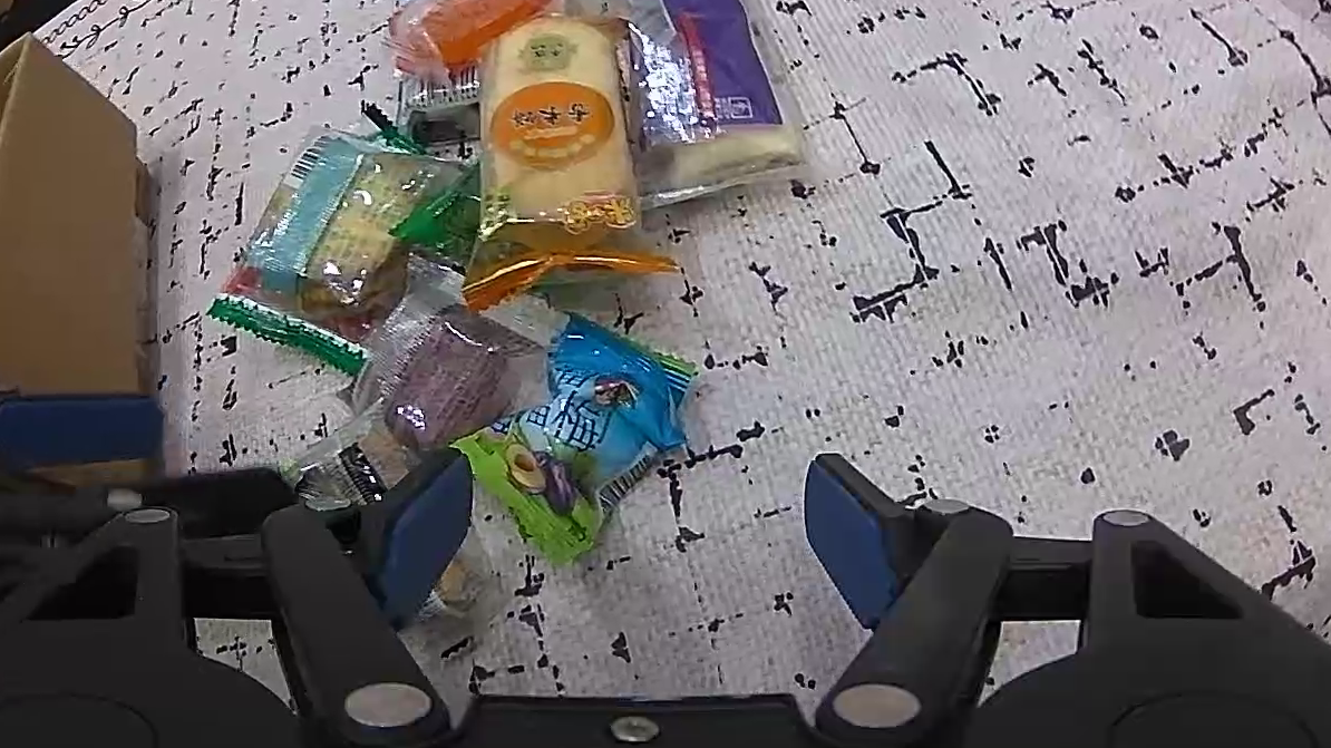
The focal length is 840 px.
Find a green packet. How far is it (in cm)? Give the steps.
Location: (564, 458)
Edge pixels: (508, 510), (655, 352)
Size in the image = √((655 − 508)² + (510 − 352)²) = 216 px
Actual size ≈ 5.4 cm
Distance = focal length × actual size / size in the image = 840 × 5.4 / 216 = 21.0 cm
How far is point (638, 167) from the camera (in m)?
0.228
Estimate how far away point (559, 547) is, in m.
0.188
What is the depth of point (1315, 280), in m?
0.165
